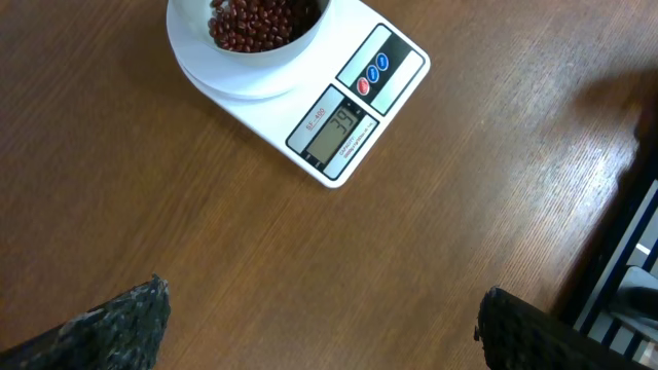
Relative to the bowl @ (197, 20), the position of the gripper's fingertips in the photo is lower.
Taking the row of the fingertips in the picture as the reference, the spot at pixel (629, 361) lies below it.
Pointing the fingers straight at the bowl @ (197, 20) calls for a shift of 4 inches left and 3 inches up.
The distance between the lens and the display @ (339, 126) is 12 inches.
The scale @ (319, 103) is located 9 inches from the end effector's fingertips.
